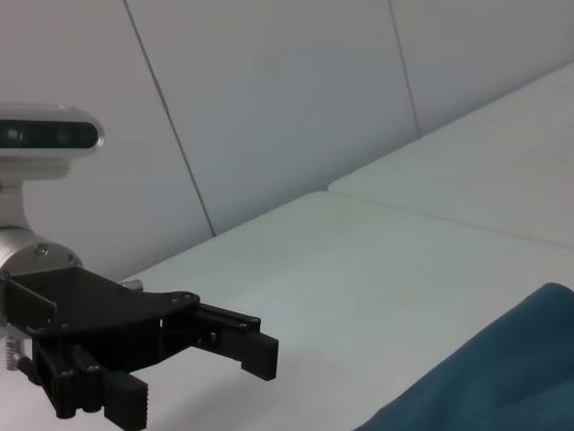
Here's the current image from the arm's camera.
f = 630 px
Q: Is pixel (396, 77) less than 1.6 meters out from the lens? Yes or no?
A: Yes.
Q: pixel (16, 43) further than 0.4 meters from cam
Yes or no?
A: Yes.
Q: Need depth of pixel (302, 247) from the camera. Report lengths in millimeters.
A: About 769 millimeters.
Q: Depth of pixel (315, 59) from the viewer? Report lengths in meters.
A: About 0.961 meters.
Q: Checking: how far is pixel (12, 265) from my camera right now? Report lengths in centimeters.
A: About 38.3 centimeters.
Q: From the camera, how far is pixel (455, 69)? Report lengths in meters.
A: About 1.075 meters.
